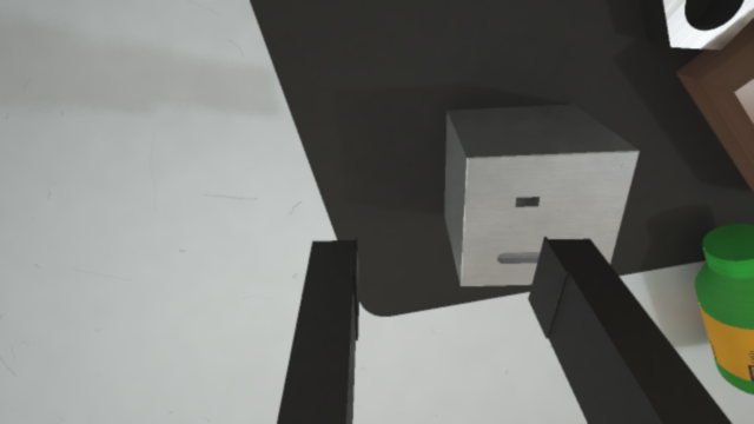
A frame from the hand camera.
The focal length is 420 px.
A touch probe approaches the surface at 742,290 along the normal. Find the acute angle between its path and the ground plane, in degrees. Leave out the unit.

49

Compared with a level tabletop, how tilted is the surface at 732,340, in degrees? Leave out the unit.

55

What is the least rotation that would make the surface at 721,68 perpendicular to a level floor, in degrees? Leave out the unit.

0

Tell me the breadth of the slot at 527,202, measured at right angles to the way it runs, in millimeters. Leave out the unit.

5

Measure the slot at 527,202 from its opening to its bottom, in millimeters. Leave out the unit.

6

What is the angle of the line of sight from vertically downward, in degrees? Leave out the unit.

29

